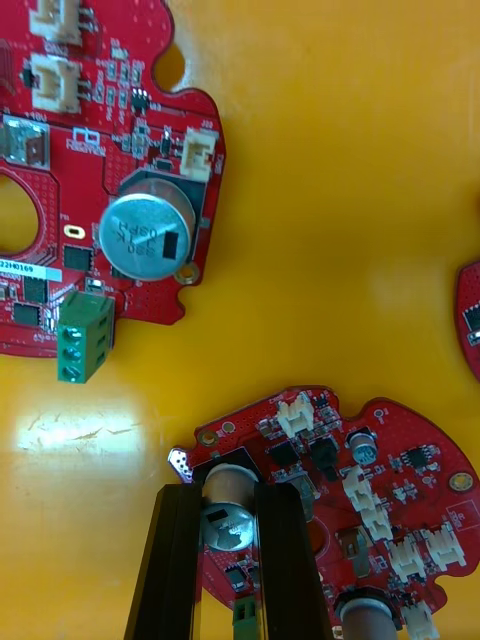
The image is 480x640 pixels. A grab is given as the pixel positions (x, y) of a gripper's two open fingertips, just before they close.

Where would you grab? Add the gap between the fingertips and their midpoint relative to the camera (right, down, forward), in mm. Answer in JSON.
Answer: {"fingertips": [[19, 315], [156, 343]], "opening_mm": 32, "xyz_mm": [-33, 5, 93]}

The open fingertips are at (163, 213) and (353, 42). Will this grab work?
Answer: No

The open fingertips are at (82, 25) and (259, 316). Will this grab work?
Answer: Yes

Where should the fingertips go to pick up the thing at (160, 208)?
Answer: [[107, 115], [235, 273]]

